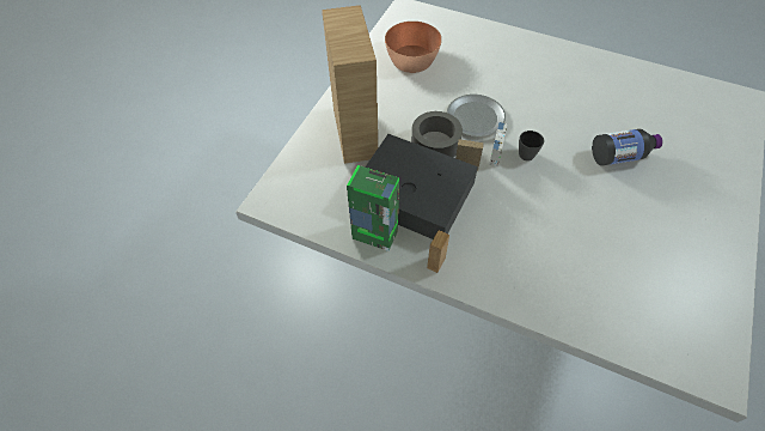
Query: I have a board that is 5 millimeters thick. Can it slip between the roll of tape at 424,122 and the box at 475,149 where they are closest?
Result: yes
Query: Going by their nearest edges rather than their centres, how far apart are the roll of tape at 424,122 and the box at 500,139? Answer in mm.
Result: 69
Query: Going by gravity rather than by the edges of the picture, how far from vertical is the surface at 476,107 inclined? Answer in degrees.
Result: 88
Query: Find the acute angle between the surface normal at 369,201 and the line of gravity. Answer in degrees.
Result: 90
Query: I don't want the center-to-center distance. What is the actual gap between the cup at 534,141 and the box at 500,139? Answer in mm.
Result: 29
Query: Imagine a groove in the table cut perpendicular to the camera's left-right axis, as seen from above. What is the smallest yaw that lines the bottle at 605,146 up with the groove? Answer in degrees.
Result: 80
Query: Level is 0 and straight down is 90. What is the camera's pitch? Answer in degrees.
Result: 56
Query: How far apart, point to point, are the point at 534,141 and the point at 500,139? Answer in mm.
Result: 85
